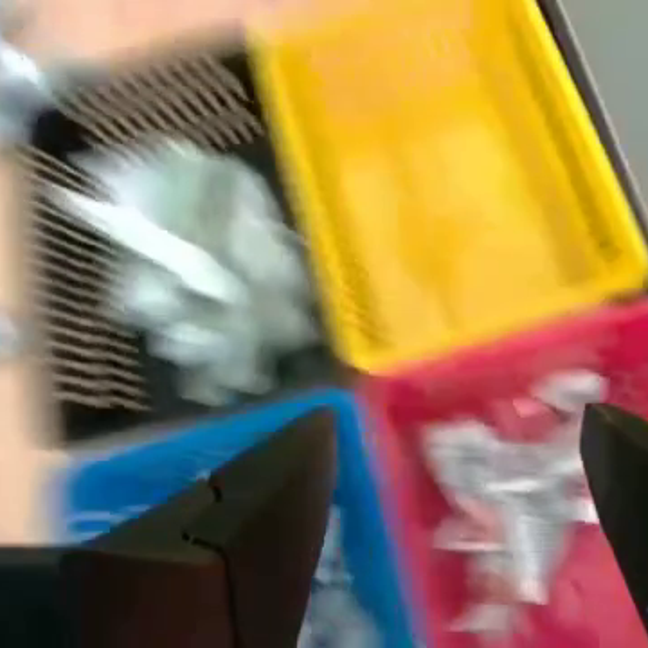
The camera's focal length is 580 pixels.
End effector frame, image vertical: up or down toward the red bin at x=544, y=449?
Answer: It has to go down to point at the red bin at x=544, y=449.
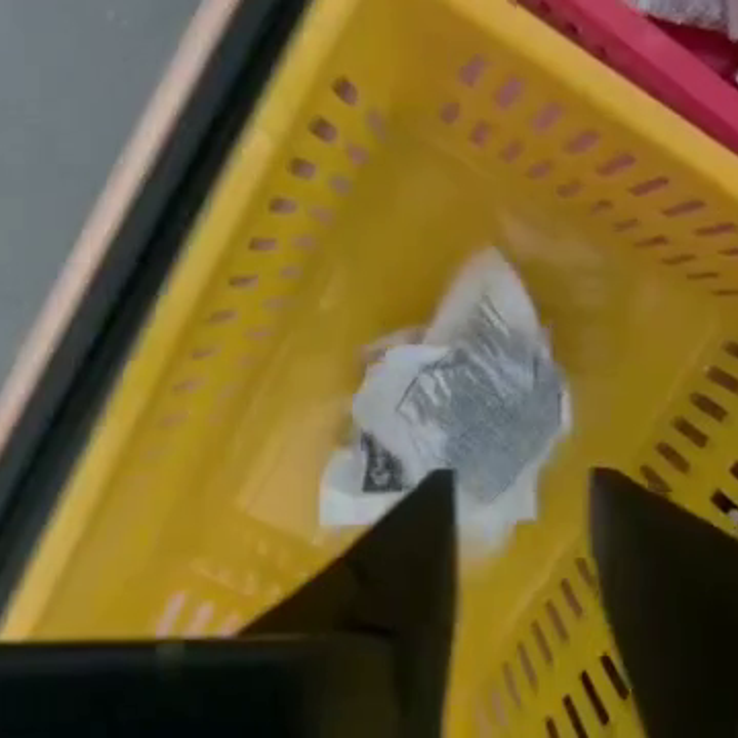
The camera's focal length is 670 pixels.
End effector frame, image vertical: up or down toward the yellow bin at x=206, y=351?
Answer: It has to go up to point at the yellow bin at x=206, y=351.
